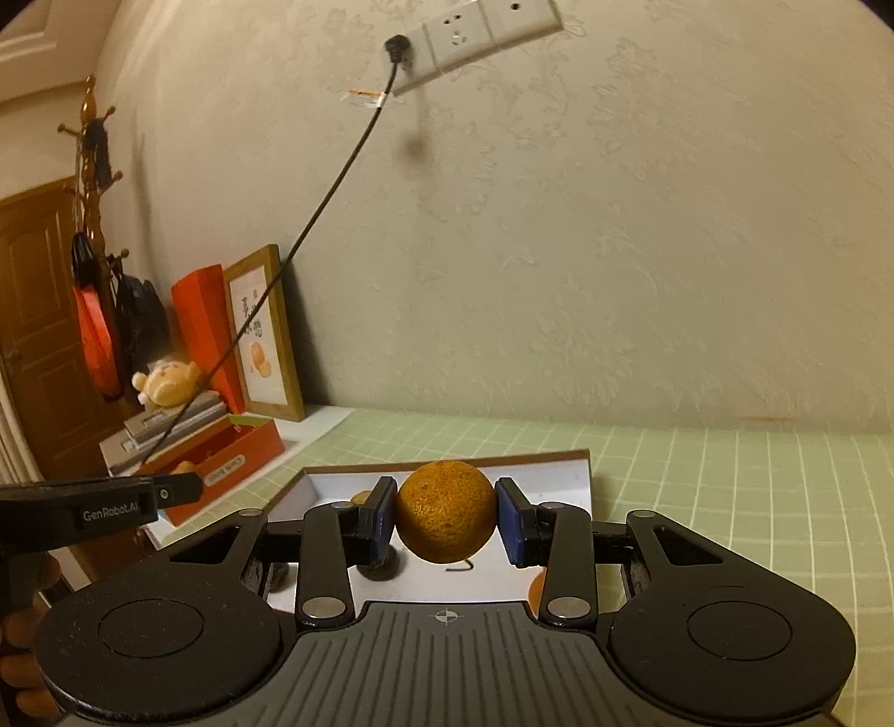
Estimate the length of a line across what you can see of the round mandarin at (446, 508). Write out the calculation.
True size ~ 3.3 cm
Edges: (446, 460), (446, 564)
Size in pixels = 564 - 460 = 104 px
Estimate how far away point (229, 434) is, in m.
0.723
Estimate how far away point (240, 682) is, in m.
0.038
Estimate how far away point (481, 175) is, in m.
0.471
